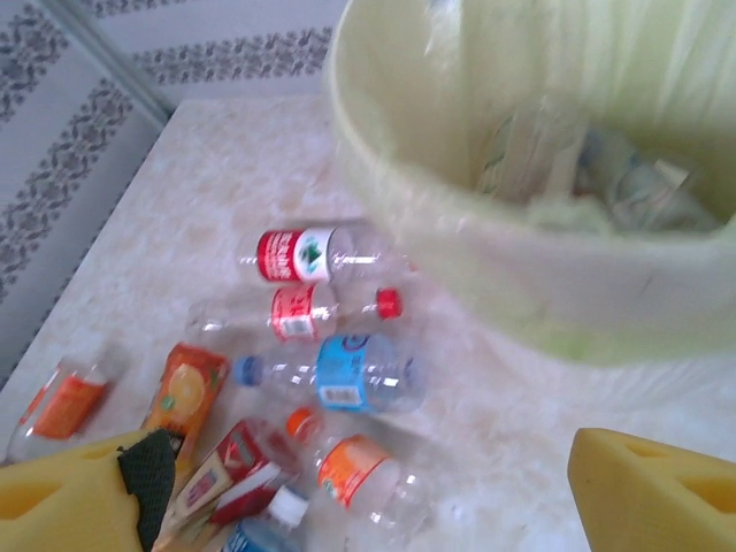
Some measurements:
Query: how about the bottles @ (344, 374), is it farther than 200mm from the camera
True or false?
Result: True.
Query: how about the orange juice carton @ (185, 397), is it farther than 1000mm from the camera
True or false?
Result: False.
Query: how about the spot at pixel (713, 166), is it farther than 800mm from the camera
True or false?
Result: False.
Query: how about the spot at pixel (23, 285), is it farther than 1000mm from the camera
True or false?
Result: False.
